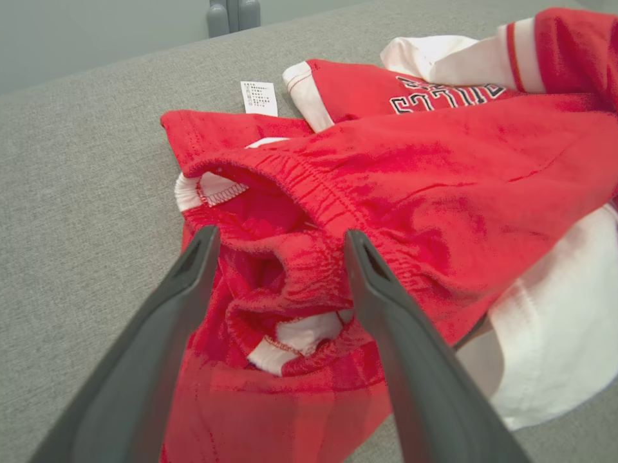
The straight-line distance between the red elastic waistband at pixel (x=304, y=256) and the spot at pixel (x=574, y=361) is 11.4 centimeters.
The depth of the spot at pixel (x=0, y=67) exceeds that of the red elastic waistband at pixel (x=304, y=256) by 26.5 centimeters.
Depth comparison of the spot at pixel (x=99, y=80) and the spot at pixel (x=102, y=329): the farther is the spot at pixel (x=99, y=80).
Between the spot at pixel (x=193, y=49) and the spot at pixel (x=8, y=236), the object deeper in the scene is the spot at pixel (x=193, y=49).
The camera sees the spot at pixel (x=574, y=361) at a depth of 13.1 centimeters.
